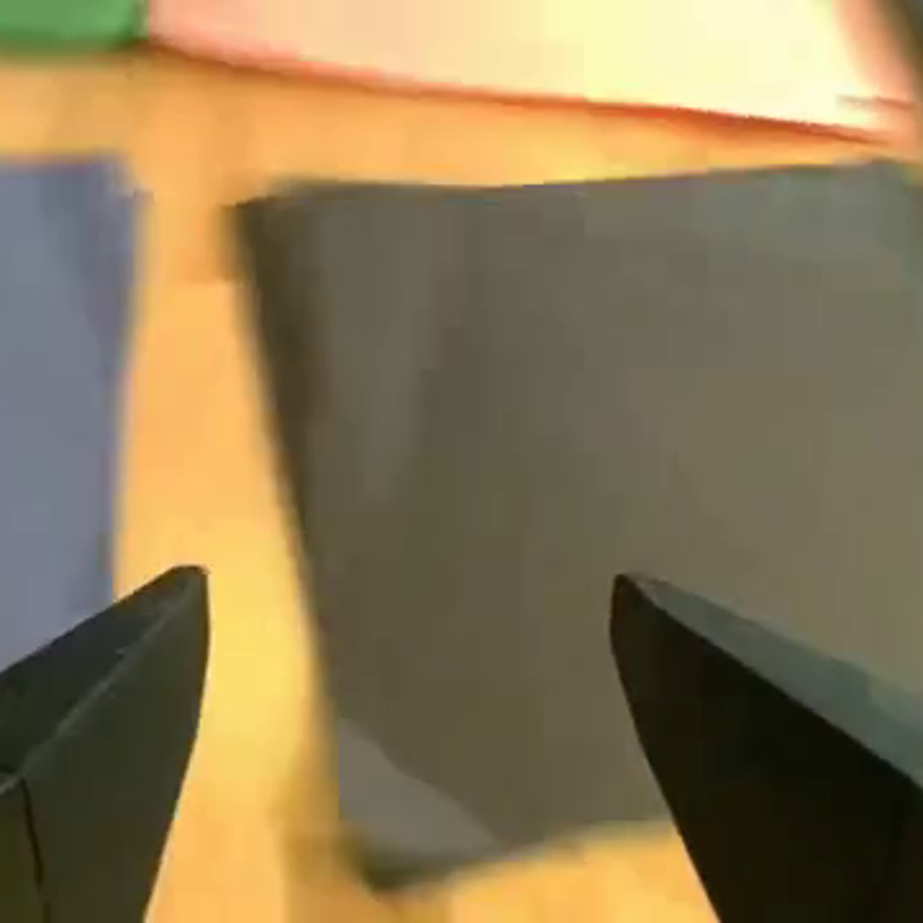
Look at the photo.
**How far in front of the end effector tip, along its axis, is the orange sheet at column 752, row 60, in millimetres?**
I'd say 340 millimetres.

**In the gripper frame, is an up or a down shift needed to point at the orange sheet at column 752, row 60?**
The gripper should go up.

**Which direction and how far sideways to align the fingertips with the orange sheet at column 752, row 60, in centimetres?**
18.5 centimetres right, roughly.

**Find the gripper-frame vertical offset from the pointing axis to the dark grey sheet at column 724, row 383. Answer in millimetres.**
Shift 23 millimetres down.

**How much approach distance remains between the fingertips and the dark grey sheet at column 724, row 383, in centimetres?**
About 20.2 centimetres, forward only.

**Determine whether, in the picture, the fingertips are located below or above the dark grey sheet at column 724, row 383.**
In the picture, the fingertips are below the dark grey sheet at column 724, row 383.

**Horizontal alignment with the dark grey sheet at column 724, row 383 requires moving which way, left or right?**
right

